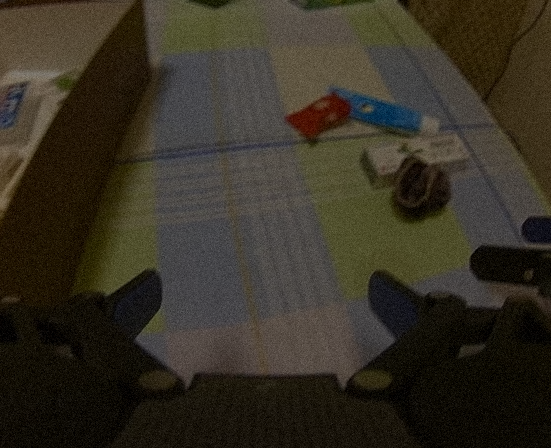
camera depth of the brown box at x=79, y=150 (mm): 258
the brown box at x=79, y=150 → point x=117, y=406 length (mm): 258
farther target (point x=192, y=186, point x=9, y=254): point x=192, y=186
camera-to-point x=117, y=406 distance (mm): 53
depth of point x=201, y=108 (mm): 389
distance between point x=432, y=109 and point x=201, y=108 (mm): 295
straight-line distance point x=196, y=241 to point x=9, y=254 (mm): 162
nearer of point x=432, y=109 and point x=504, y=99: point x=432, y=109
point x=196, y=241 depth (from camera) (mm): 311
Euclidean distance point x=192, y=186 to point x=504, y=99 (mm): 993
